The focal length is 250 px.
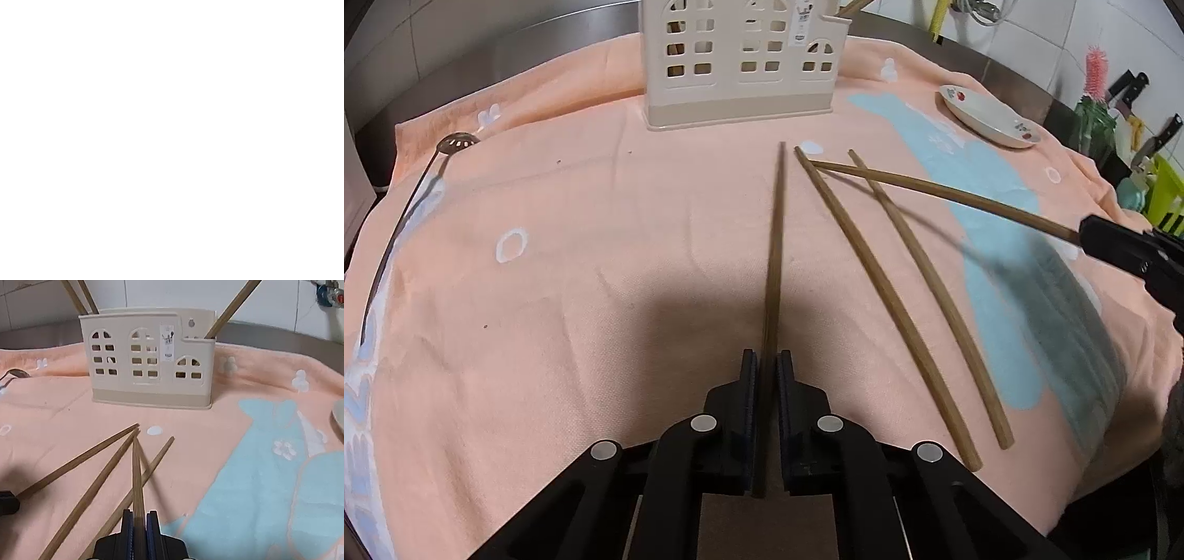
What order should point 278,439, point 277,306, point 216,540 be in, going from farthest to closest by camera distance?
point 277,306 → point 278,439 → point 216,540

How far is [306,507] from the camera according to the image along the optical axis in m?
0.216

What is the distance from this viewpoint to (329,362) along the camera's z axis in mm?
402

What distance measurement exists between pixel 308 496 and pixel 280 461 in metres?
0.059

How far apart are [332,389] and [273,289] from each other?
20.9 centimetres

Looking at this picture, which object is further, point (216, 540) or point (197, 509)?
point (197, 509)

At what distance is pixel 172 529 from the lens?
0.196 m

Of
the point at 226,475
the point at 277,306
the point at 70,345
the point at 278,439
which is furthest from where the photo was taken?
the point at 70,345

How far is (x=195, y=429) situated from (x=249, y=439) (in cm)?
7.2

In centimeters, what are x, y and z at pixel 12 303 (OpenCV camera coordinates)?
(-38.0, -31.3, 48.2)

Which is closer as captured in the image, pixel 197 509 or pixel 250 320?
pixel 197 509

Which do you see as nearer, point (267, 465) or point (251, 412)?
point (267, 465)

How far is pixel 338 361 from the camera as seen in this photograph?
1.299 feet

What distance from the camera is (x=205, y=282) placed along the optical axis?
0.409 m

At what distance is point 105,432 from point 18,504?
0.148 meters

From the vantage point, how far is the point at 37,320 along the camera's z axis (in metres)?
0.501

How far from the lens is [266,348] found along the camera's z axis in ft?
1.401

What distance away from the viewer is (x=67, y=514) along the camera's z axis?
201mm

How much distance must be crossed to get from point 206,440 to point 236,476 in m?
0.068

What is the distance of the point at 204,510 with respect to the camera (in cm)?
21.5

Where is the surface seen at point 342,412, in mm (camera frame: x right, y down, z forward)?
(292, -24, 351)

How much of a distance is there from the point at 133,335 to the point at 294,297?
0.312 meters

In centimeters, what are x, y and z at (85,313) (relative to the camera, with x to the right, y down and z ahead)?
(-11.7, -15.6, 31.6)
